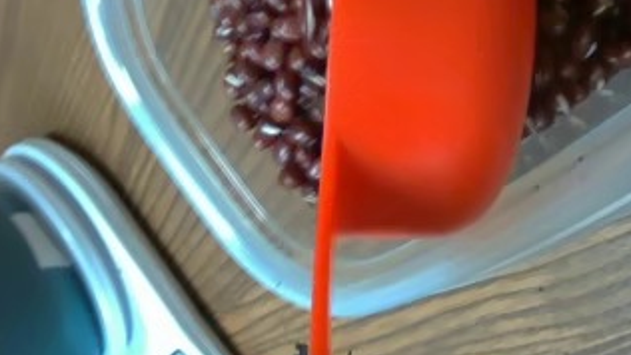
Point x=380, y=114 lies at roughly 9.2 centimetres from the camera.
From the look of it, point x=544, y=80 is 13.3 centimetres from the camera.
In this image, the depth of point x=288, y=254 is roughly 16.1 centimetres.
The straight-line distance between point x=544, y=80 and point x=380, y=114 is 5.7 centimetres.
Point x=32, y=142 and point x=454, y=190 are 33.5 centimetres apart.
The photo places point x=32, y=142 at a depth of 37.6 centimetres.
